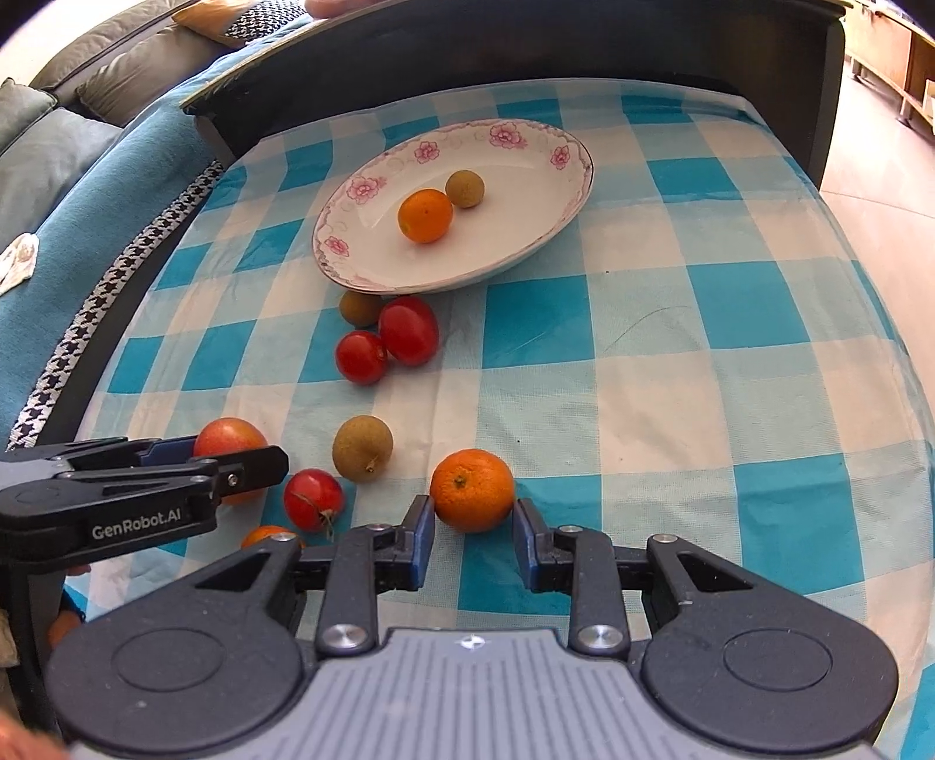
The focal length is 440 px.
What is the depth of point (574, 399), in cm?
19.1
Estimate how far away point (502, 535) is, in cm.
17.1
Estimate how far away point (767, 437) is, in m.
0.15
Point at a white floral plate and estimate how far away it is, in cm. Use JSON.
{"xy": [537, 172], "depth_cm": 26.2}
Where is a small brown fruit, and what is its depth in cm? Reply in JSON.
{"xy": [362, 449], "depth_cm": 18.4}
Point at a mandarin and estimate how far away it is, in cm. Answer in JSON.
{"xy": [472, 489], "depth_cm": 14.1}
